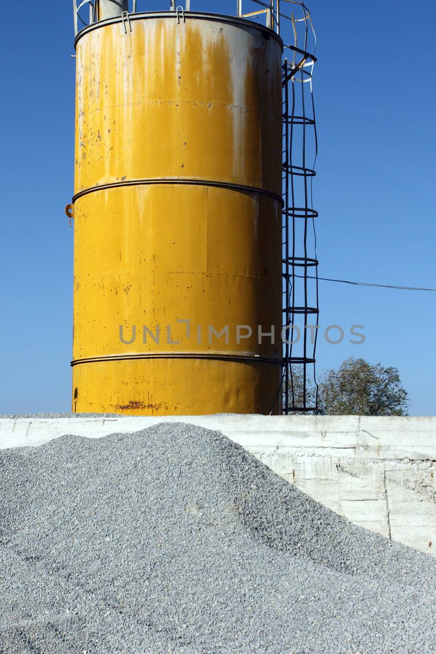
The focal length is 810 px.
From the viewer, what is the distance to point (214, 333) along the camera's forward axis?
9.83 m

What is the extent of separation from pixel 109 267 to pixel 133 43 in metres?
2.87

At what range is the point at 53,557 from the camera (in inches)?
264

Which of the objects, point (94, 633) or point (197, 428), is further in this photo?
point (197, 428)

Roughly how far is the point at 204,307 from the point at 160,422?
188cm

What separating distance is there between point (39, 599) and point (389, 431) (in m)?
3.47

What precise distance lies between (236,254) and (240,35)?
111 inches

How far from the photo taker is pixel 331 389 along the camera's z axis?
63.2ft

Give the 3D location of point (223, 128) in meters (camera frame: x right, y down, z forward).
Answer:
(0.07, -2.48, 10.09)

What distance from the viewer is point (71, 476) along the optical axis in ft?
26.2

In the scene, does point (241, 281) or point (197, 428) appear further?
point (241, 281)

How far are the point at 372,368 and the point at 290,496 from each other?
39.2 ft

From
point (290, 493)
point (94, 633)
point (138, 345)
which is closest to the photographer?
point (94, 633)

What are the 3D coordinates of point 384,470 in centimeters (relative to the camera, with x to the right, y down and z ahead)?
(155, 134, 747)

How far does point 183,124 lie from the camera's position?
32.7 ft

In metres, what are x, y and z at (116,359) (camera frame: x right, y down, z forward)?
(-1.26, 0.41, 10.00)

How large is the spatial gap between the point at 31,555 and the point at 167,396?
10.7 feet

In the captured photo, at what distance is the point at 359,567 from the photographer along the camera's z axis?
665cm

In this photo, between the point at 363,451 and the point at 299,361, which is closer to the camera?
the point at 363,451

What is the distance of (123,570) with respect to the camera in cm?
632

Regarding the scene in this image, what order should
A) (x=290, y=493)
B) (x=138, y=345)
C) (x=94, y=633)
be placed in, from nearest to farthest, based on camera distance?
(x=94, y=633) → (x=290, y=493) → (x=138, y=345)

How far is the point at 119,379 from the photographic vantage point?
32.7 ft

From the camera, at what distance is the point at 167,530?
685 cm
